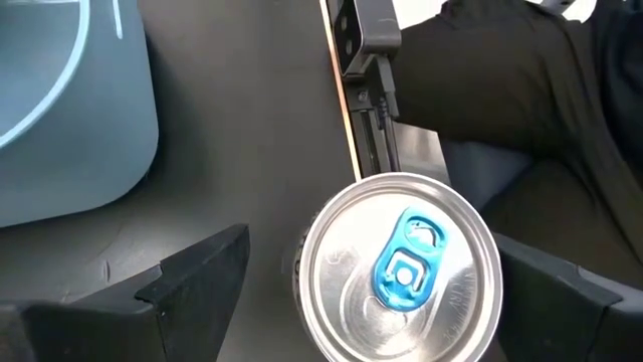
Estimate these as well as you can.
<question>The spot at pixel (406, 200) is how far from the camera?</question>
<answer>3 in</answer>
<question>Compared with the spot at pixel (378, 163), is the spot at pixel (600, 79) farther from the camera?</question>
<answer>yes</answer>
<question>how far away is the spot at pixel (47, 129) from the camera in this shot</question>
<answer>3 in</answer>
<question>Judging from the image, how far is the spot at pixel (47, 129) from the spot at pixel (378, 163)?</question>
<answer>7 in</answer>
